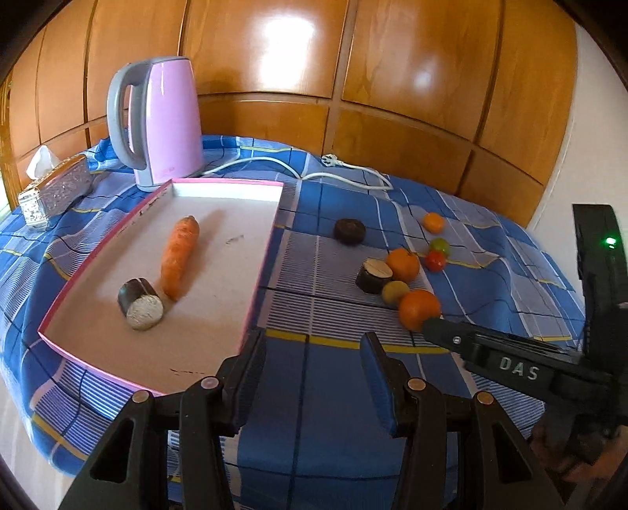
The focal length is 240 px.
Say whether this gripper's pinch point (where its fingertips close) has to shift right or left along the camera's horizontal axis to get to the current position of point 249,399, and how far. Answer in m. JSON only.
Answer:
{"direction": "left", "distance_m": 0.022}

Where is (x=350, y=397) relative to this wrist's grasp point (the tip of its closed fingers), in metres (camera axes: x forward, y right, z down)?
(0.018, 0.027, 0.050)

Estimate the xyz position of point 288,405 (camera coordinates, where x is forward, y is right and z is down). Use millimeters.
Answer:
(139, -15, 85)

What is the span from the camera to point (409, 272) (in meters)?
0.24

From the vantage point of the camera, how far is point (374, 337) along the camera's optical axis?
10.6 centimetres

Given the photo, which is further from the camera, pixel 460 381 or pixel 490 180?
pixel 490 180

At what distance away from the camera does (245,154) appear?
1.606ft

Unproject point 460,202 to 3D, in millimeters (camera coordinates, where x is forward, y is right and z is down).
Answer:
(517, 385, -184)

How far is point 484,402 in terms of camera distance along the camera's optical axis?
0.189ft

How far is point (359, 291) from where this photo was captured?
9.12 inches

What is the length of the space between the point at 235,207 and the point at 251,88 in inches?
13.42

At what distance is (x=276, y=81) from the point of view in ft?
1.32

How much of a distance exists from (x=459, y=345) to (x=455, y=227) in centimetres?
35.7

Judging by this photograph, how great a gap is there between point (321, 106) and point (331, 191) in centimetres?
24.8

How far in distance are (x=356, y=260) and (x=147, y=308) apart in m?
0.22

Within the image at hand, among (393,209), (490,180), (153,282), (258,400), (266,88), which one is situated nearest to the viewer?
(258,400)

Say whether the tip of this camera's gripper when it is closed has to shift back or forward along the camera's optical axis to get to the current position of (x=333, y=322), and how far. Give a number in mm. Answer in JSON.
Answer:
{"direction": "forward", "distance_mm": 68}

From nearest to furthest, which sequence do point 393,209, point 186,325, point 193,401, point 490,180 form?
point 193,401, point 186,325, point 393,209, point 490,180

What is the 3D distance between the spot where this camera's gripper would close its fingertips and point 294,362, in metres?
0.05

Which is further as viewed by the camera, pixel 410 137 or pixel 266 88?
pixel 410 137

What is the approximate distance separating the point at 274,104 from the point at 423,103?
0.34 meters

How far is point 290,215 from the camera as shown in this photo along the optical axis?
32.2 cm

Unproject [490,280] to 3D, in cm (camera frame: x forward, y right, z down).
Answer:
(27.2, 25.2, 1.0)

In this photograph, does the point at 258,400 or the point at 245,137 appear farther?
the point at 245,137

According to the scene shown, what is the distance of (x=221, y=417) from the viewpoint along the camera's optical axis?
0.202 feet

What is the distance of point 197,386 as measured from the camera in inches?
2.76

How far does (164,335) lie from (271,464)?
0.12m
